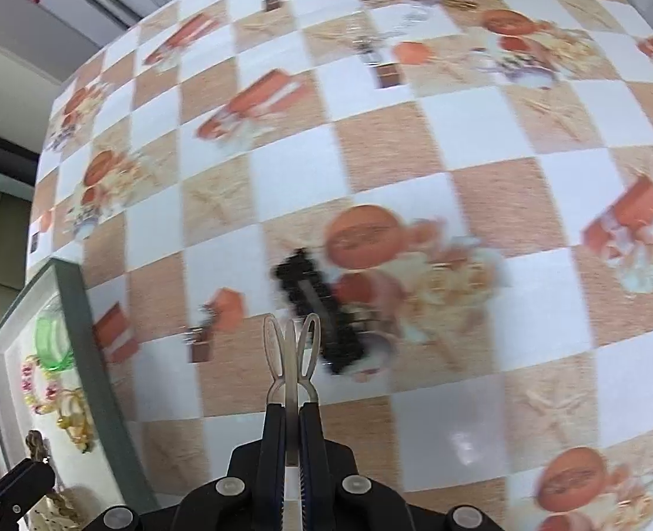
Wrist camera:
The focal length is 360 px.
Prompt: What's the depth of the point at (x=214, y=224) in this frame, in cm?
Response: 26.8 cm

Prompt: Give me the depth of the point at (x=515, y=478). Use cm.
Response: 16.9 cm

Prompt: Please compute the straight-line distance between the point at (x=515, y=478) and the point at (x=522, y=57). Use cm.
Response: 30.8 cm

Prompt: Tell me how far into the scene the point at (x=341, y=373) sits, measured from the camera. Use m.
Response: 0.215 m

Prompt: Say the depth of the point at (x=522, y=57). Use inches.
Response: 9.1 in

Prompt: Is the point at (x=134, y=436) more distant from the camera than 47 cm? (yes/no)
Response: No

